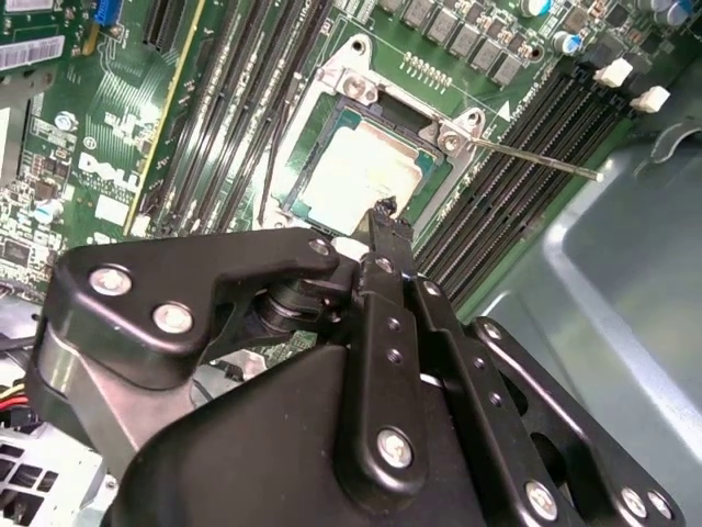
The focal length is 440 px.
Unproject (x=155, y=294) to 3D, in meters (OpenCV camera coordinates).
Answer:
(-0.032, 0.006, 0.072)

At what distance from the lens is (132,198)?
198mm

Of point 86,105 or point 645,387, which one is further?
point 86,105

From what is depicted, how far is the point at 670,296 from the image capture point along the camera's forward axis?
146mm

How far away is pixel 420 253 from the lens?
214 mm

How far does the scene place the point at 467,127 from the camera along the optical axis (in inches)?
7.15

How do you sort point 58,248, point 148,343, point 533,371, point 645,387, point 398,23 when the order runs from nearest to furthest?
point 148,343
point 533,371
point 645,387
point 398,23
point 58,248

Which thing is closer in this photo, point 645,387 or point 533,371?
point 533,371

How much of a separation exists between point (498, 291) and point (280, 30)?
15.8 centimetres

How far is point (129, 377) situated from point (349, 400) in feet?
0.113

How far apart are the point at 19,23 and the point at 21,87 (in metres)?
0.026

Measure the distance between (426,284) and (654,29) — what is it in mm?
139

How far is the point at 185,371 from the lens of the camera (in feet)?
0.229

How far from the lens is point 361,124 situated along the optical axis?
0.577 ft

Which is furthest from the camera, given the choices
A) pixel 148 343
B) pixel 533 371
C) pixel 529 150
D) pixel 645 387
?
pixel 529 150

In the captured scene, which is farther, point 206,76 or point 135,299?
point 206,76

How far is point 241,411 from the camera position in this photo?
2.53 inches

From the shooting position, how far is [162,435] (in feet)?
0.188

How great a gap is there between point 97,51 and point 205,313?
14.7 centimetres

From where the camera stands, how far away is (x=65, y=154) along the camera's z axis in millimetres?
186

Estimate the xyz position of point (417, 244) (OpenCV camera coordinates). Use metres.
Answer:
(0.033, -0.008, 0.213)

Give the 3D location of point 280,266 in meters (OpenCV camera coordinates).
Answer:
(-0.016, 0.001, 0.099)

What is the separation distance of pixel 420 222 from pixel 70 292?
0.162m
